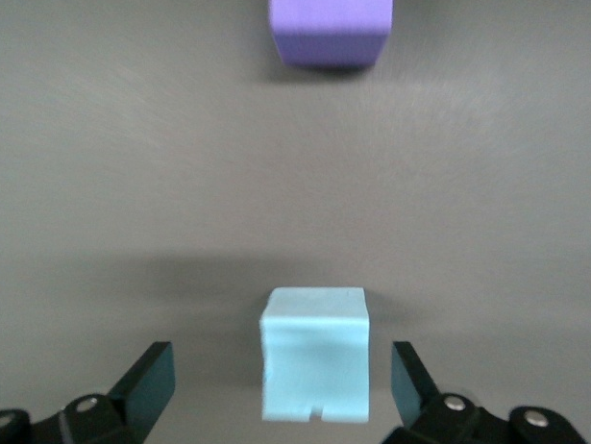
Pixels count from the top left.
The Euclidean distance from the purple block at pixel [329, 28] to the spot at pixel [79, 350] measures twenty-nine centimetres.
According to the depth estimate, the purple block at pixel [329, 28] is twenty centimetres from the camera.
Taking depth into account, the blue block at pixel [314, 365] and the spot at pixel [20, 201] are twenty-four centimetres apart.
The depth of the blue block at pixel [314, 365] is twenty centimetres.
